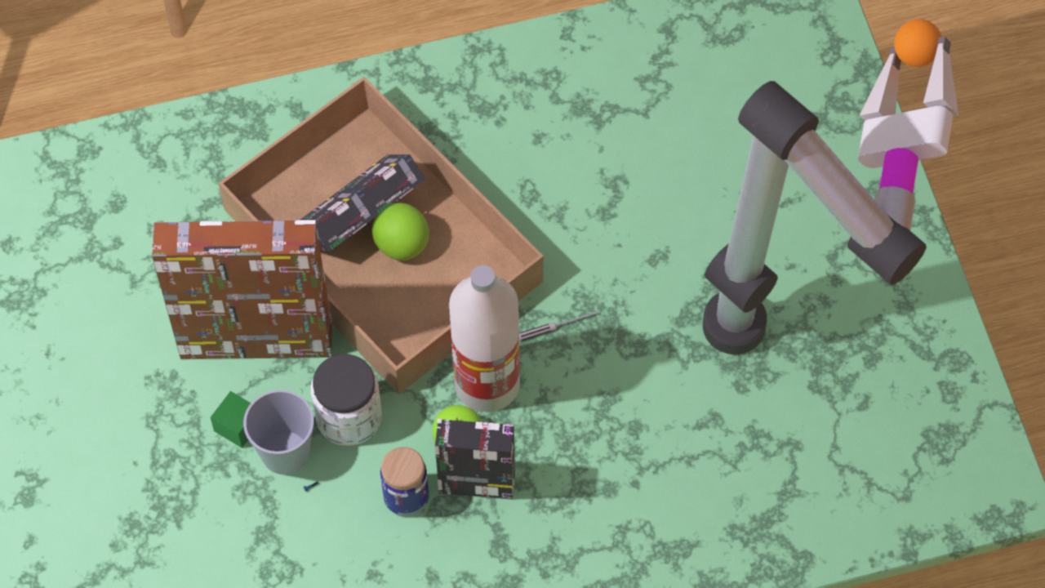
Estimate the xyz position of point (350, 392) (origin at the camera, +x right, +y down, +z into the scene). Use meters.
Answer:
(-0.224, 0.128, 3.464)

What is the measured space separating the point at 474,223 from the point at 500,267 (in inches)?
3.07

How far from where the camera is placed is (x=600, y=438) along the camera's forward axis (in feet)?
11.66

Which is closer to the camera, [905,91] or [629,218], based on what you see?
[629,218]

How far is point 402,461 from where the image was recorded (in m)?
3.43

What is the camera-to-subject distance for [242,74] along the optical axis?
4.54 m

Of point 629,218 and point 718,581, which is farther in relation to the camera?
point 629,218

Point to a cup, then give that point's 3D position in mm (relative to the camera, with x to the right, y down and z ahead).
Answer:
[280,430], at (-323, 183, 3555)

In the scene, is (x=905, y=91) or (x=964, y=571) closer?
(x=964, y=571)

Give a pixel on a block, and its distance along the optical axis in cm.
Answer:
(231, 419), 352.1 cm

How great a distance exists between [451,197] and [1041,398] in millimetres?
1112

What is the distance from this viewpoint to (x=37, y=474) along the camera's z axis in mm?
3537

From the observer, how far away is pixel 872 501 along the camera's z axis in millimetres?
3512

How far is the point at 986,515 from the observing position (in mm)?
3501

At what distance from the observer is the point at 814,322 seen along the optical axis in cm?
363.3

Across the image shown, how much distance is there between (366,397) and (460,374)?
133mm

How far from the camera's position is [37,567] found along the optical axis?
11.406 ft

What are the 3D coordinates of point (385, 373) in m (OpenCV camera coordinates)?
(-0.184, 0.107, 3.573)

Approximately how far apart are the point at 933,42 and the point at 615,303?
0.59 meters
